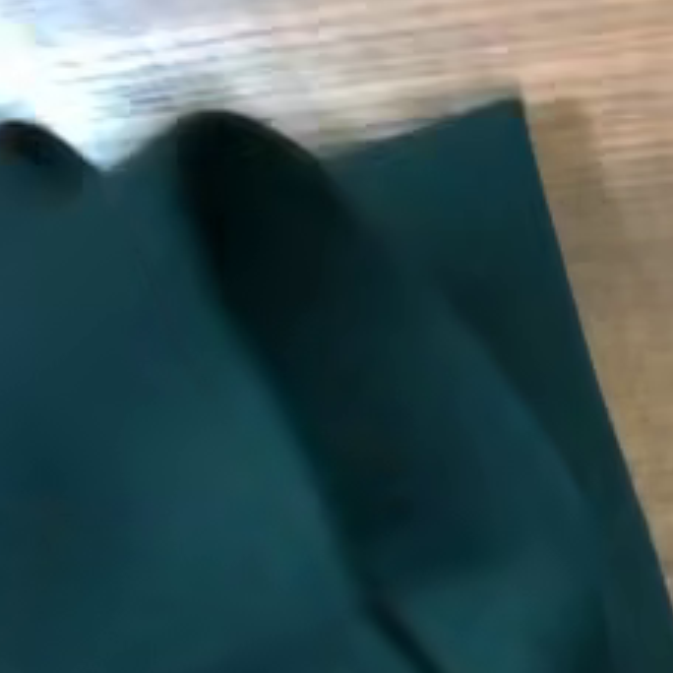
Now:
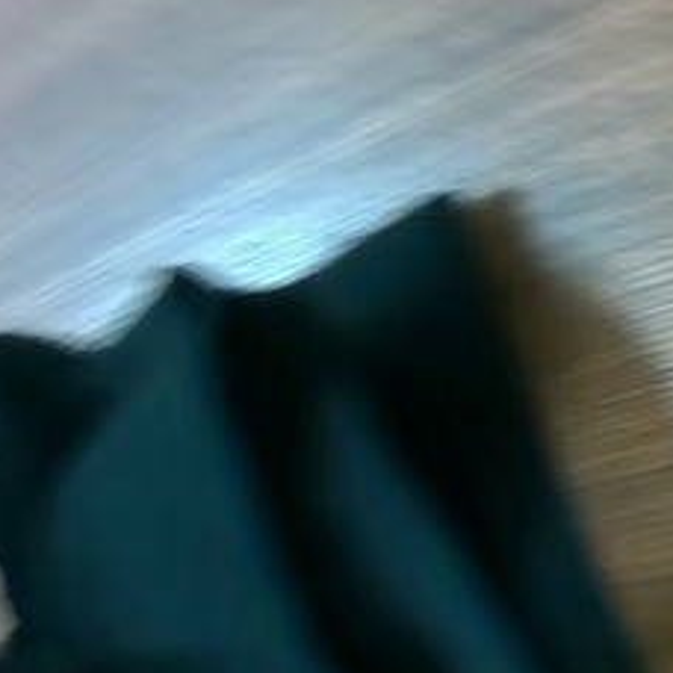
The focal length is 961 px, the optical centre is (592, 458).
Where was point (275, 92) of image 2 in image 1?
out of view
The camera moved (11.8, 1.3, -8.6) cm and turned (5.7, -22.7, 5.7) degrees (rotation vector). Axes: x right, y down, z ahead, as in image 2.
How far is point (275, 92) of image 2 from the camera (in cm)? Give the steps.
Same point in image 1: out of view, so can't triangulate
Depth by eye ≈ 23.6 cm
